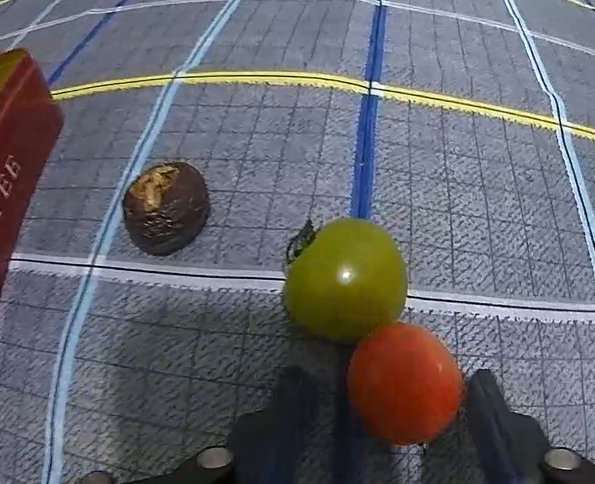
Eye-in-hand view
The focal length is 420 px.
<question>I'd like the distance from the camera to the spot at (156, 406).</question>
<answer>0.126 m.</answer>
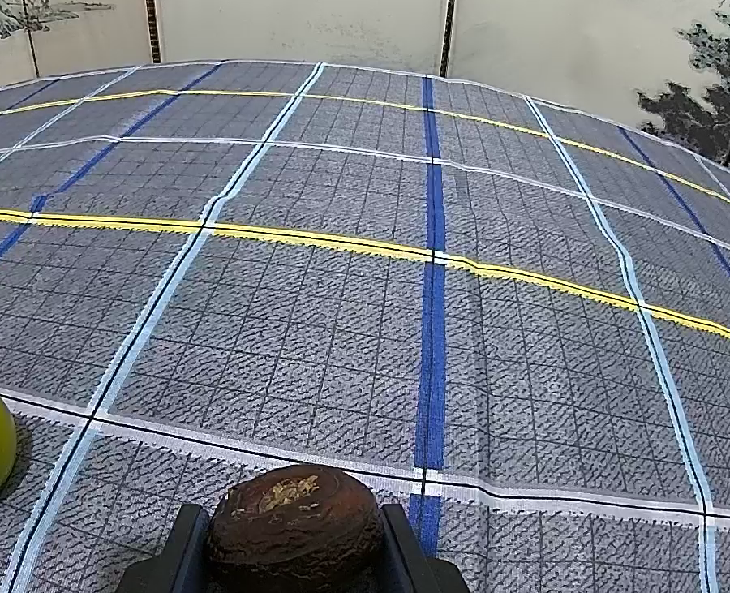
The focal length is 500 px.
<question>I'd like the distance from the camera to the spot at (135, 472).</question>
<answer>0.125 m.</answer>
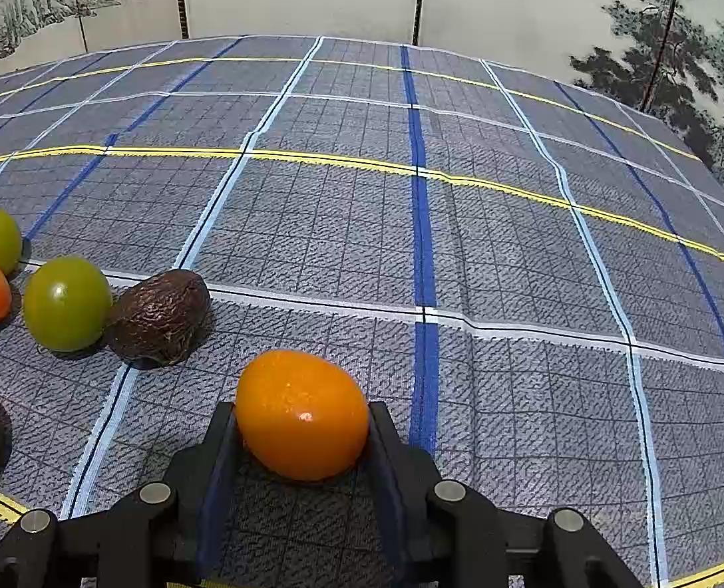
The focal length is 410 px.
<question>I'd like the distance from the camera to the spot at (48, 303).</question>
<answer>0.111 m.</answer>
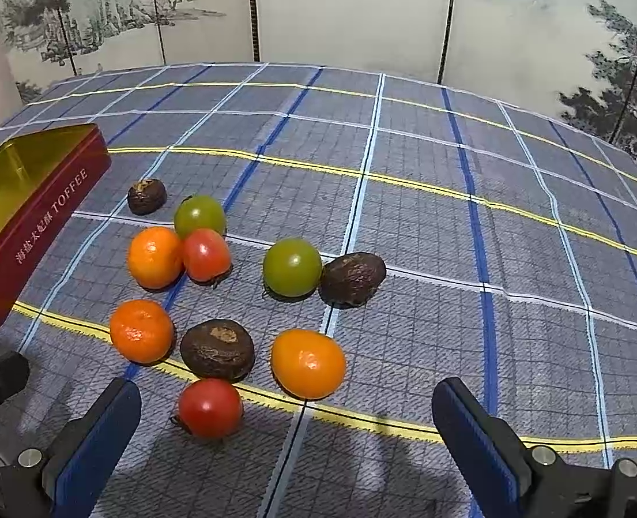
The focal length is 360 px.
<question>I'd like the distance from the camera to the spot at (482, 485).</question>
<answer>0.069 m.</answer>
